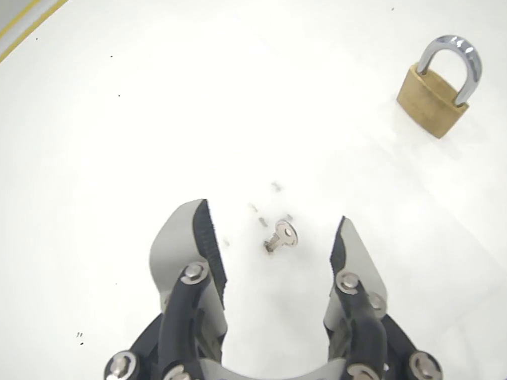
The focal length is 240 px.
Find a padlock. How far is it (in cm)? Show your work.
Pixel: (428, 97)
Edge pixels: (413, 118), (473, 46)
Apparent span = √((473 − 413)² + (118 − 46)²) = 94 px
Physical span ≈ 5.8 cm
Distance = focal length × physical span / apparent span = 240 × 5.8 / 94 = 14.8 cm
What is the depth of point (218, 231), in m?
0.19
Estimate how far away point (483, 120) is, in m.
0.17
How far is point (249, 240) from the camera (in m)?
0.18
